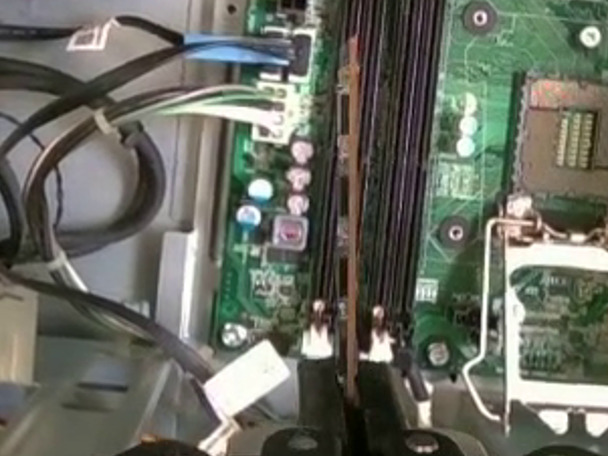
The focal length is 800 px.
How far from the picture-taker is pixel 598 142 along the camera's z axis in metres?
0.276

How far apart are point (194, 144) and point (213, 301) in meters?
0.057

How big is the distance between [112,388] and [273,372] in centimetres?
7.0

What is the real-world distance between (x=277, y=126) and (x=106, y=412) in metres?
0.098

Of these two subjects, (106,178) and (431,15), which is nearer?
(431,15)

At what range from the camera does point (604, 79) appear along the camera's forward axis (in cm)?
27.2

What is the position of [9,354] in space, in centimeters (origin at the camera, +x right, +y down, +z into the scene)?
(-8.7, 3.7, 23.8)

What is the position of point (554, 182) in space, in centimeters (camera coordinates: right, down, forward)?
(8.6, -1.6, 27.7)

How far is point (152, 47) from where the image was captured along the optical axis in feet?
0.908

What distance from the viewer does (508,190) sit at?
0.278 metres

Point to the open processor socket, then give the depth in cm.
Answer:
(574,253), 27.7 cm

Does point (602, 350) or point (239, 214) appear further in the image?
point (602, 350)

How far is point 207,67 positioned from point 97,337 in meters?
0.104

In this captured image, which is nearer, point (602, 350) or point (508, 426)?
point (508, 426)

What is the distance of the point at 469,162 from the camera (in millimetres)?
277

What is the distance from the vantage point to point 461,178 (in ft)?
0.911

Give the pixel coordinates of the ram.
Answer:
[346, 233]

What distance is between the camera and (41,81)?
0.239m

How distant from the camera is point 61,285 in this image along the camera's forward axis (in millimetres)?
231
